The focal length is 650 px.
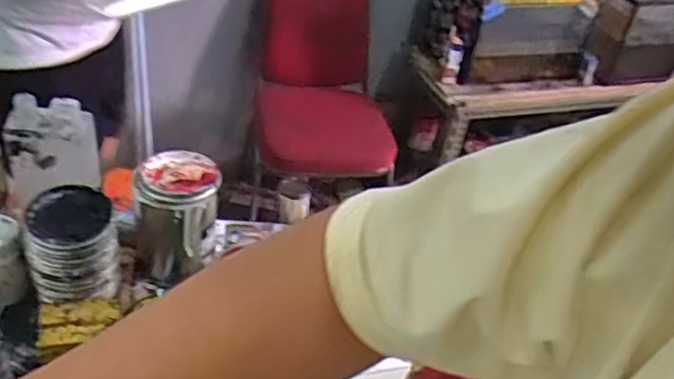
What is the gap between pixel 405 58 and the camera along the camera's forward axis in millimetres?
2331

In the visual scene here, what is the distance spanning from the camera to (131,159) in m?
2.21

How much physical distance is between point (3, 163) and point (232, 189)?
1832 mm

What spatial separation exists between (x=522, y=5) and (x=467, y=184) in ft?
6.24

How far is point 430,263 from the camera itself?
30.4 cm

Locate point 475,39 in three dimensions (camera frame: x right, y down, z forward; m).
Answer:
(0.433, -0.469, 2.093)

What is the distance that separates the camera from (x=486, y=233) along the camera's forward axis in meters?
0.28

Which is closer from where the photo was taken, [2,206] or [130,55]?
[2,206]

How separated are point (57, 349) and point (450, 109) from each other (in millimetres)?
1620

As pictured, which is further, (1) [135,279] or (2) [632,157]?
(1) [135,279]

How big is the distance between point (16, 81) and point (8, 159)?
707mm

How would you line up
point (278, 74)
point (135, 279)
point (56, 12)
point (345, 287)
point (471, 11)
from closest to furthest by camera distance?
point (345, 287) < point (135, 279) < point (56, 12) < point (471, 11) < point (278, 74)

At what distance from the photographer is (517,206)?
282mm

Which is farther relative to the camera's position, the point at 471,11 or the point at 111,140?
the point at 471,11

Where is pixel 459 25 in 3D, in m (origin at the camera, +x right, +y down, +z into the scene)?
(0.376, -0.508, 2.068)

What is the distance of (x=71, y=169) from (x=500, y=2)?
156.0 cm

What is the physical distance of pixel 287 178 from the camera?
2079 millimetres

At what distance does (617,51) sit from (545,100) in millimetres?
274

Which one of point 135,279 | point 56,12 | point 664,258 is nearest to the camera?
point 664,258

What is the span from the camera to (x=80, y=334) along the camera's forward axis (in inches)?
29.06

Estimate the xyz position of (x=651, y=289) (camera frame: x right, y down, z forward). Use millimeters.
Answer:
(117, 38, 252)

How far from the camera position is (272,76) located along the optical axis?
2603mm

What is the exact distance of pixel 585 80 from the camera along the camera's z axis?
2.31m
